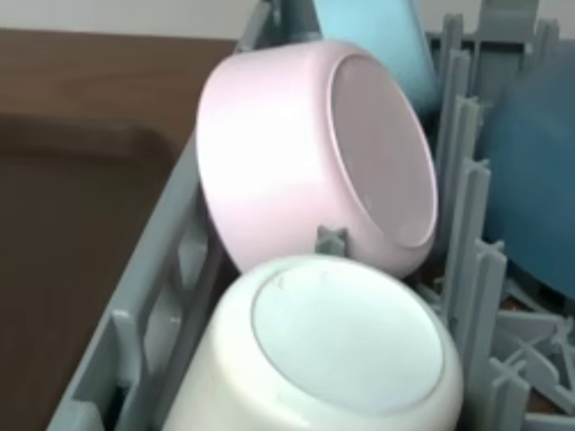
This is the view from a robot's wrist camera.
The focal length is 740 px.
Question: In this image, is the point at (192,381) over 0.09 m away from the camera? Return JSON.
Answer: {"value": true}

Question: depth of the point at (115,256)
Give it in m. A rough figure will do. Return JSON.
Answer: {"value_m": 0.38}

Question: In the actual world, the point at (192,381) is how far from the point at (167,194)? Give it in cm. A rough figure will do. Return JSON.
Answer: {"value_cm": 10}

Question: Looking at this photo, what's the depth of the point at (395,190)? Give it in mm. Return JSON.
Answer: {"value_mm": 295}

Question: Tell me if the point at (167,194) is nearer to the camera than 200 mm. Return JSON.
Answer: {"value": false}

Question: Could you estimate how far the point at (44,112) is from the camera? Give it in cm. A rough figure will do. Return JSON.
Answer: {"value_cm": 51}

